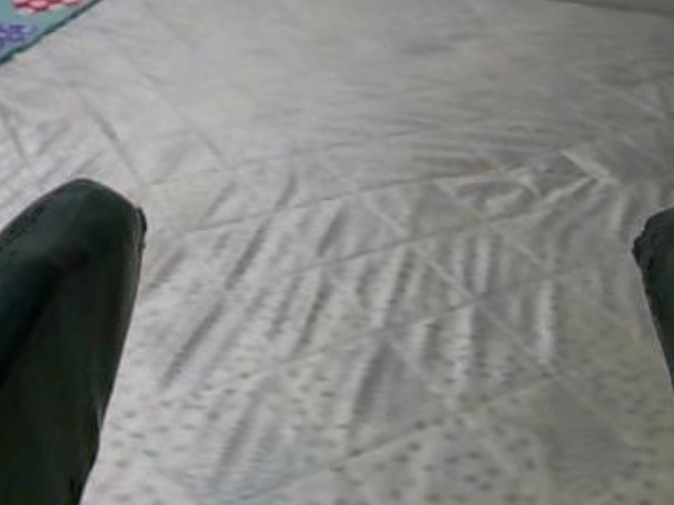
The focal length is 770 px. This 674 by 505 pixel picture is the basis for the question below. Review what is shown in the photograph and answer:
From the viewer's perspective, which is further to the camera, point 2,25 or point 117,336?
point 2,25

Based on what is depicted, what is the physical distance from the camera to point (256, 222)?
774mm

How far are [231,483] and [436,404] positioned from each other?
6.58 inches

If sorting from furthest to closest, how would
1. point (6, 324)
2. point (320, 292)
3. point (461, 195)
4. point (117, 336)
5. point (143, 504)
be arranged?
point (461, 195) → point (320, 292) → point (143, 504) → point (117, 336) → point (6, 324)

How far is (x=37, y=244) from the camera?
77mm

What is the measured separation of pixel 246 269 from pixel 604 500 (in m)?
0.35

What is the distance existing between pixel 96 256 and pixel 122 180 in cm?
76.6

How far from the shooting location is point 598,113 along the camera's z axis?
3.303ft

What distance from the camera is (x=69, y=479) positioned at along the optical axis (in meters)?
0.08

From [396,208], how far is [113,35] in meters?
0.57

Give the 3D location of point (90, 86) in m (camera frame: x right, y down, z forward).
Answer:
(-0.316, -0.213, 0.982)

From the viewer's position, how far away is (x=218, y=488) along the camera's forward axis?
1.756 ft

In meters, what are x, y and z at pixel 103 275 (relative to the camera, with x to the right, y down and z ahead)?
(-0.026, 0.002, 0.086)

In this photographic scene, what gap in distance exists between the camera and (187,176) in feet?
2.73

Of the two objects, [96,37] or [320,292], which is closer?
[320,292]

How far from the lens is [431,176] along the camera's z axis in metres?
0.86

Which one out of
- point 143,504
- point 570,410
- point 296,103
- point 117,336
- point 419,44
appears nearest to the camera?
point 117,336

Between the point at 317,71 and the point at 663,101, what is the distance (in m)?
0.47

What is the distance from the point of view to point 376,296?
0.70 metres

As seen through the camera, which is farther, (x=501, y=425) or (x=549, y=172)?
(x=549, y=172)

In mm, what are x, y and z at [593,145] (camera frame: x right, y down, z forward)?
(313, -131, 942)

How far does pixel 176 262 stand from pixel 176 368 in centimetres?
13.3

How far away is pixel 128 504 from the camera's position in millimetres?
523
